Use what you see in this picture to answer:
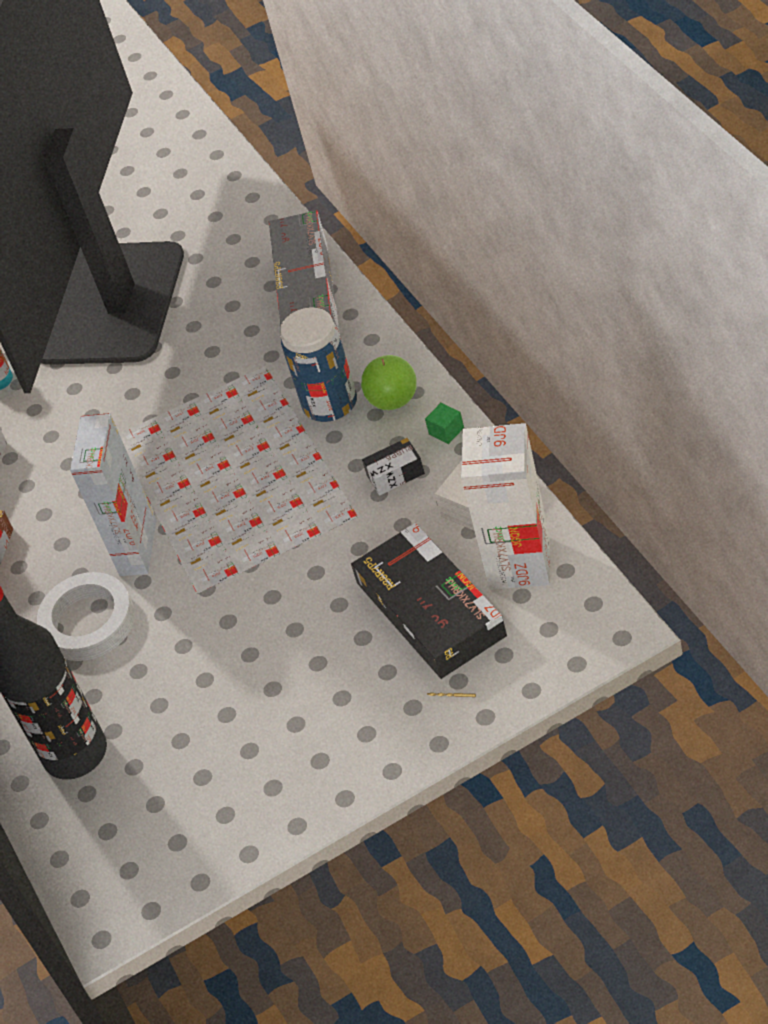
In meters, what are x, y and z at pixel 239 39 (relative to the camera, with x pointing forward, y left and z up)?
(4.350, 0.300, 0.980)

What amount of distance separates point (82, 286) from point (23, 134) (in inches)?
13.35

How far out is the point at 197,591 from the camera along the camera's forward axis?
244.8 centimetres

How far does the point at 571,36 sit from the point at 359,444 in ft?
1.799

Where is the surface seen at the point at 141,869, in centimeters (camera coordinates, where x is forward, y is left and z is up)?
(221.7, 25.6, -37.8)

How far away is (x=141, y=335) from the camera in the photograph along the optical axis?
2.733 meters

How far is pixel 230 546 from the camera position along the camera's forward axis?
8.146 feet

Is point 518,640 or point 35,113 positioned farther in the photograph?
point 35,113

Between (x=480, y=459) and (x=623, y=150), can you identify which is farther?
(x=623, y=150)

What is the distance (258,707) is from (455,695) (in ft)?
0.729

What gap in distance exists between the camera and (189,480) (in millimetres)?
2564

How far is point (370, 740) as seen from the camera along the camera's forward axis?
7.436 ft

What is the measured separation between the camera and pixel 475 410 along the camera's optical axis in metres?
2.547

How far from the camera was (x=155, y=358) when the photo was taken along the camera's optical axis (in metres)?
2.715

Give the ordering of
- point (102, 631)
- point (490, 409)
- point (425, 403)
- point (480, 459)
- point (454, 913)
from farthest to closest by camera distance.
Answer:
point (490, 409)
point (454, 913)
point (425, 403)
point (102, 631)
point (480, 459)

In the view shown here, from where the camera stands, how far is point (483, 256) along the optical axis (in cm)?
325.7

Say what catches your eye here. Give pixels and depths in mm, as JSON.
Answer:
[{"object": "jar", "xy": [318, 364], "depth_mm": 2499}]

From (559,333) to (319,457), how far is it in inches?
26.85
